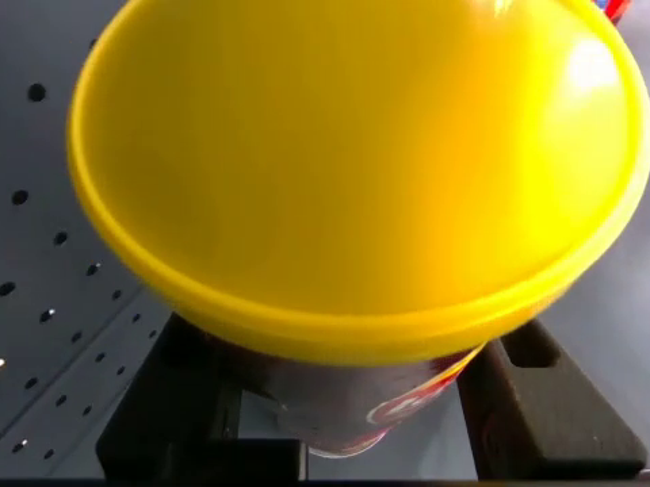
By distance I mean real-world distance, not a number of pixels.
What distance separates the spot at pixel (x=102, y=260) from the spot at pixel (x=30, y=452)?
10.5 centimeters.
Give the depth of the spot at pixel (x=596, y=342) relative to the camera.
24.0 centimeters.
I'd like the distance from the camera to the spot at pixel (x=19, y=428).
20.2 centimeters.
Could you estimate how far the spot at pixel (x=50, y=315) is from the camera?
19.4 centimeters.
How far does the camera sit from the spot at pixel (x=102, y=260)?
20.5 centimeters.
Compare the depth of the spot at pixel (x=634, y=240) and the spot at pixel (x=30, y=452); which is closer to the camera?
The spot at pixel (x=30, y=452).
